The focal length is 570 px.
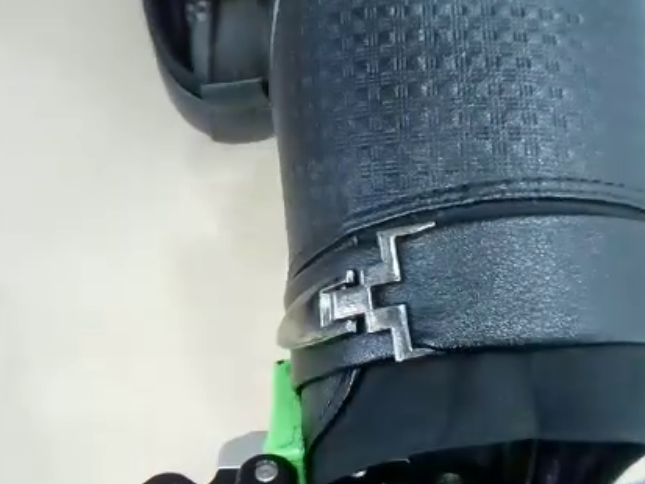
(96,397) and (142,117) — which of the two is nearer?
(142,117)

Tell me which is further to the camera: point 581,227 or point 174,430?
point 174,430

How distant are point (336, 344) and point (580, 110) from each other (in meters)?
0.063

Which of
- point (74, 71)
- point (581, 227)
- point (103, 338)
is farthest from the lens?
point (103, 338)

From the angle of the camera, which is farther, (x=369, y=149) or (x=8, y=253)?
(x=8, y=253)

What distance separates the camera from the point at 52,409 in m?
0.336

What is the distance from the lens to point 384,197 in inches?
3.99

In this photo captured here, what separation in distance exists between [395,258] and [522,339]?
0.085 ft

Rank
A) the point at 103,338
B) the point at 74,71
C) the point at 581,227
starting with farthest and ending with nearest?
the point at 103,338
the point at 74,71
the point at 581,227

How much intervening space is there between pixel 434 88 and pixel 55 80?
0.912ft

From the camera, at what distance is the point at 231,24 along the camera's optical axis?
281 millimetres

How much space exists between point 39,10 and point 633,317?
33.9 centimetres

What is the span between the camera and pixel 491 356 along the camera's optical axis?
3.61 inches

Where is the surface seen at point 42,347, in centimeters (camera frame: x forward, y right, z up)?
(32.8, -17.9, -6.6)

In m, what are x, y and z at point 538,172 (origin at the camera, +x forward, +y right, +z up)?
(0.093, 0.037, 0.012)

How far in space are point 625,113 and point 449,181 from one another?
3.9cm

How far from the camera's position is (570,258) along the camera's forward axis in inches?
3.57

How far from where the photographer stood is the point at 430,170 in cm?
9.8

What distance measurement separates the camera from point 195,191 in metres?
0.319

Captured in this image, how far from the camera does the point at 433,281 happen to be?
9.5 cm

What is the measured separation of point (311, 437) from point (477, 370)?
36 millimetres

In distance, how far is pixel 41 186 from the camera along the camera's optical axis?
1.021 feet

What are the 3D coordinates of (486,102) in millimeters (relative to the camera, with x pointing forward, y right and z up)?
(96, 29, 25)
